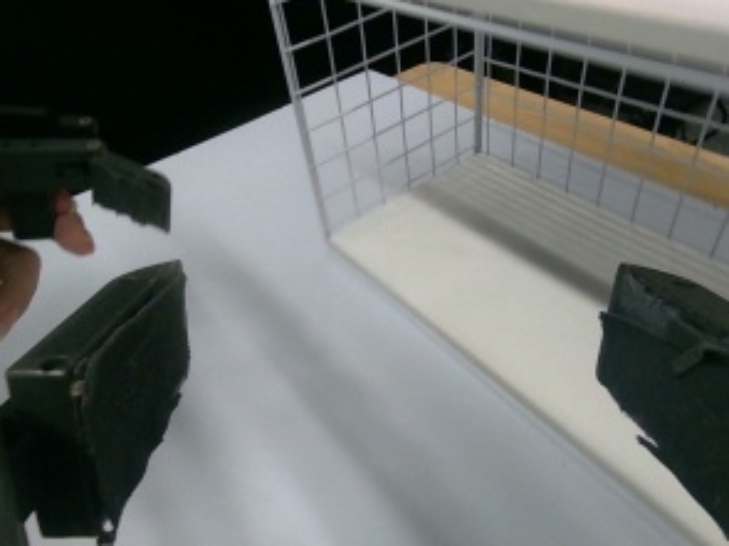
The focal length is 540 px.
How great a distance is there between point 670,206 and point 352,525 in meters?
0.294

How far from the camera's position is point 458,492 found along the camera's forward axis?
25.5 cm

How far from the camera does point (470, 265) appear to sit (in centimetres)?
34.7

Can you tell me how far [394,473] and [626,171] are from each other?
289 millimetres

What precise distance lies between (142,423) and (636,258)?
1.076 feet

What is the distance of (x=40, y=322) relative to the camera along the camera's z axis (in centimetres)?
37.4

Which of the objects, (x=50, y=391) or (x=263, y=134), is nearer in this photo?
(x=50, y=391)

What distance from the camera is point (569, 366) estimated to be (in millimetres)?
283

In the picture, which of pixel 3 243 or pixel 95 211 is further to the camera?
pixel 95 211

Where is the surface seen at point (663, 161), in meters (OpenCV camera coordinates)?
(0.230, -0.086, 0.423)

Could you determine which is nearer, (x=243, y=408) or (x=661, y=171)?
(x=243, y=408)

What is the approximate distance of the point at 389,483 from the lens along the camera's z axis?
10.28 inches

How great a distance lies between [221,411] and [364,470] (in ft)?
0.298

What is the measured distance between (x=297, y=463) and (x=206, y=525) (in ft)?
0.170

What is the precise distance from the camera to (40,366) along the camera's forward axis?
0.060 metres

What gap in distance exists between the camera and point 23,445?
0.061 m

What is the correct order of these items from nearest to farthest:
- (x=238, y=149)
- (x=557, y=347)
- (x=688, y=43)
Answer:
(x=688, y=43)
(x=557, y=347)
(x=238, y=149)

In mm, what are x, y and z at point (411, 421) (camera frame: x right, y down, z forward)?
(24, 78, 285)

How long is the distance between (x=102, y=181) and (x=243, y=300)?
15.8cm

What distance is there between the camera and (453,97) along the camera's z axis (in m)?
0.549

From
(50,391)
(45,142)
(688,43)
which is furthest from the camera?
(45,142)

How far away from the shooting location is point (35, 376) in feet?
0.195

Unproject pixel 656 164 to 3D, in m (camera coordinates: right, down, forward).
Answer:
(0.224, -0.084, 0.421)
